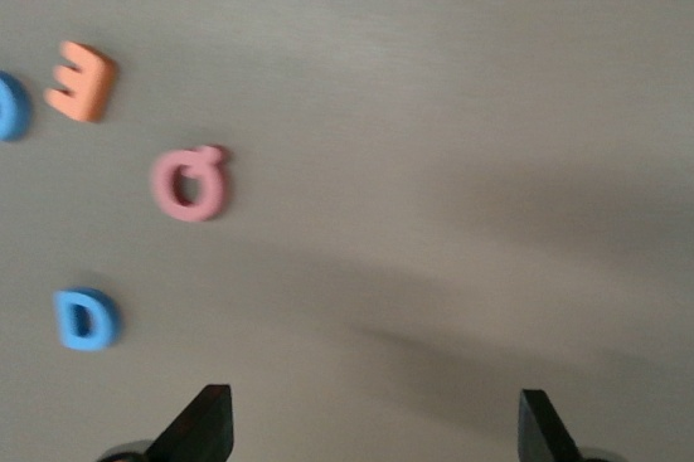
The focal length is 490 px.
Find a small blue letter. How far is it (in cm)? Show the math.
Position in the image: (88, 319)
Edge pixels: (86, 287), (86, 350)
Size in pixels = 350 − 287 = 63 px
Physical size ≈ 3.3 cm
Depth = focal length × physical size ÷ size in pixels = 490 × 3.3 ÷ 63 = 25.7 cm
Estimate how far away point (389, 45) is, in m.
0.194
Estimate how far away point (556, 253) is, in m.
0.198
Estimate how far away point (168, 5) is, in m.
0.208
